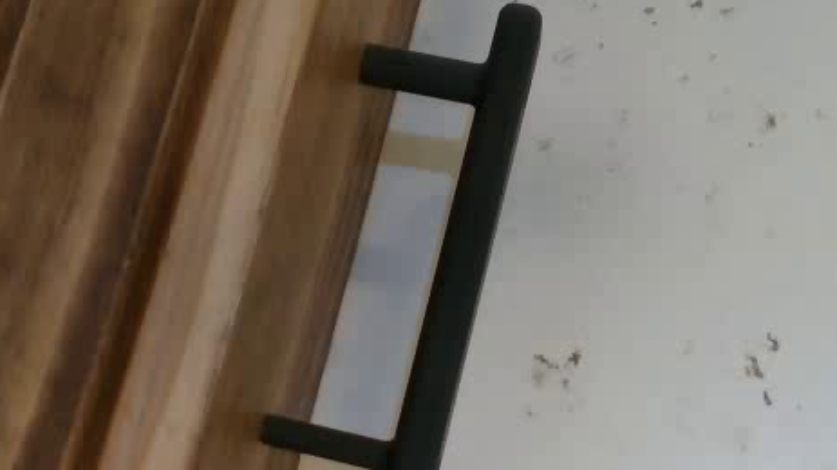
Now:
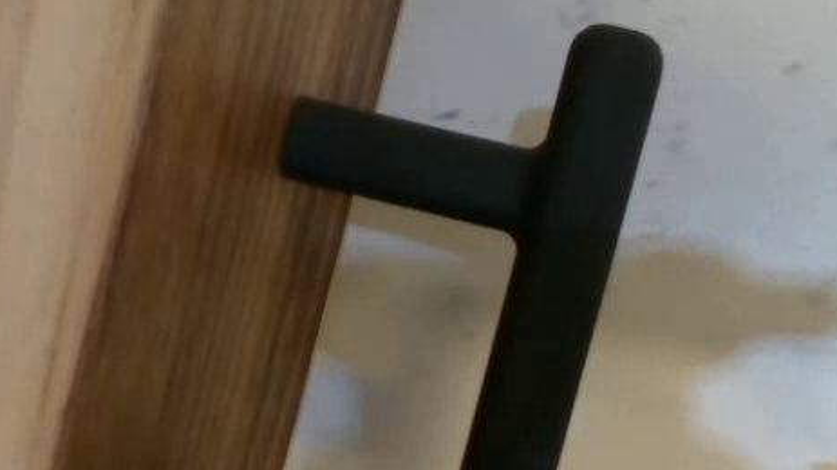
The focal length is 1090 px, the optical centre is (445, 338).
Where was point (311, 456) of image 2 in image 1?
[419, 305]
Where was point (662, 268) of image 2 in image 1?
[622, 187]
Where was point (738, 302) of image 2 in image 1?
[666, 202]
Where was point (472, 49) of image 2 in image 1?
hidden
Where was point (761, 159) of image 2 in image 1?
[673, 126]
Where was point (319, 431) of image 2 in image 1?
[423, 290]
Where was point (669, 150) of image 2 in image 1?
[622, 124]
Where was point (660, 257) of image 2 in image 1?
[620, 181]
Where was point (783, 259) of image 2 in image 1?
[689, 178]
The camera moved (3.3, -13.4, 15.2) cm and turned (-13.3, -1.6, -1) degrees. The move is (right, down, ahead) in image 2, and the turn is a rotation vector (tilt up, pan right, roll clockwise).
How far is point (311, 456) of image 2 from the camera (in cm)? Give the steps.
Match in image 1: (419, 305)
Lens distortion: small
Without the rotation = (419, 305) rotated by (13.3, 1.6, 1) degrees = (452, 45)
Disparity in y = 45 - 456 = -411 px
Pixels from centre = 45 - 338 = -293 px
Depth = (focal length × move down - pixels from centre × move ahead) / disparity = (1090 × (-13.4) - (-293) × 15.2) / (-411) = (-14606 - (-4453.6)) / (-411) = -10152.4 / (-411) = 24.7 cm
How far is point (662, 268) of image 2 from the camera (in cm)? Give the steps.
Match in image 1: (622, 187)
Lens distortion: small
Without the rotation = (622, 187) rotated by (13.3, 1.6, 1) degrees = (671, -82)
Disparity in y = -82 - 268 = -350 px
Pixels from centre = -82 - 338 = -420 px
Depth = (focal length × move down - pixels from centre × move ahead) / disparity = (1090 × (-13.4) - (-420) × 15.2) / (-350) = (-14606 - (-6384)) / (-350) = -8222 / (-350) = 23.5 cm
